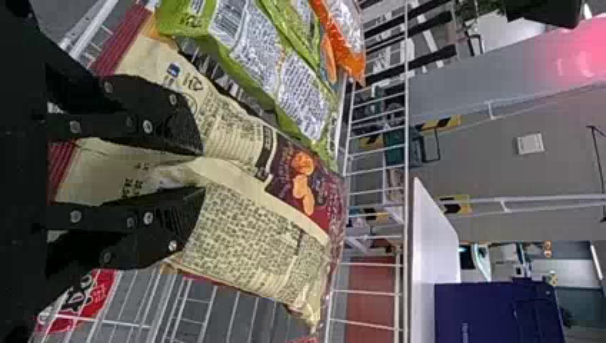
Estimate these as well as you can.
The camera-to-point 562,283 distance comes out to 21.9 feet.
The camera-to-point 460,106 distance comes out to 7.0 feet.
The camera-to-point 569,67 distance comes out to 5.9 feet.
